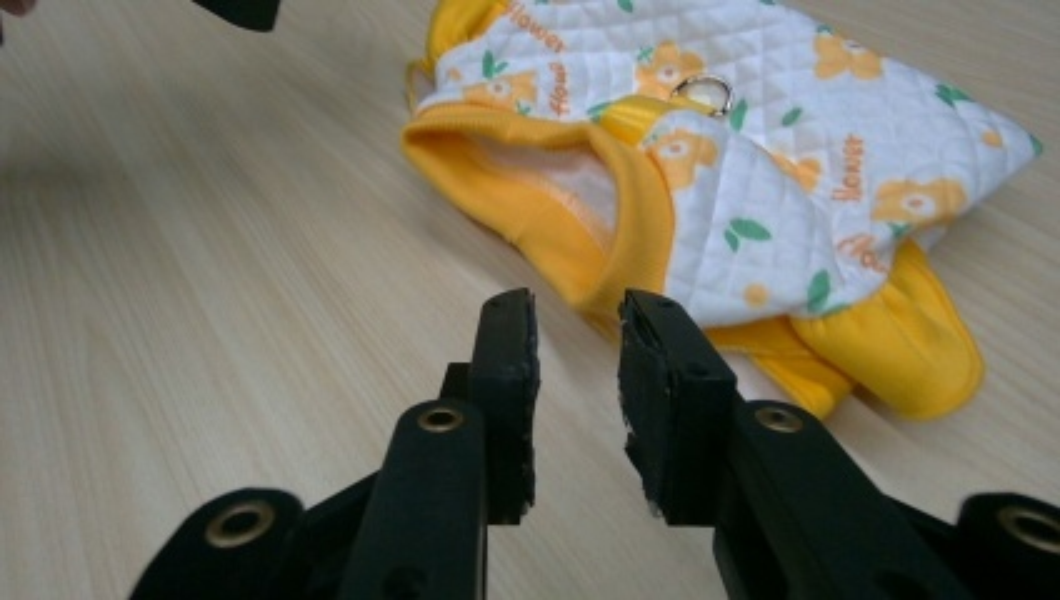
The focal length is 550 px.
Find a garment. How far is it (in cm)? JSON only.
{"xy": [766, 213], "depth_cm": 17.5}
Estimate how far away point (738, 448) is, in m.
0.068
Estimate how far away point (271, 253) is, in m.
0.227
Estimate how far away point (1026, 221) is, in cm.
20.6
